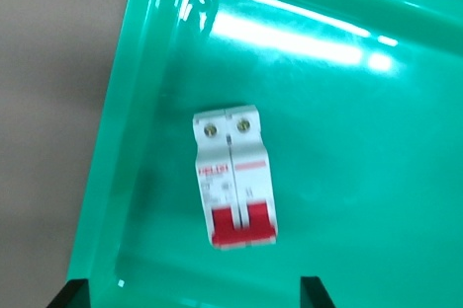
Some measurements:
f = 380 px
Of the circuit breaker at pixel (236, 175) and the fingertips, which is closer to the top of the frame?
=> the circuit breaker at pixel (236, 175)
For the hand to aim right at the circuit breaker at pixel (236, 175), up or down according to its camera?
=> up
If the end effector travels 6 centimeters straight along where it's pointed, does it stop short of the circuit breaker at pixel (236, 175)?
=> no
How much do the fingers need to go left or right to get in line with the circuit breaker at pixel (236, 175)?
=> right: 1.9 centimeters
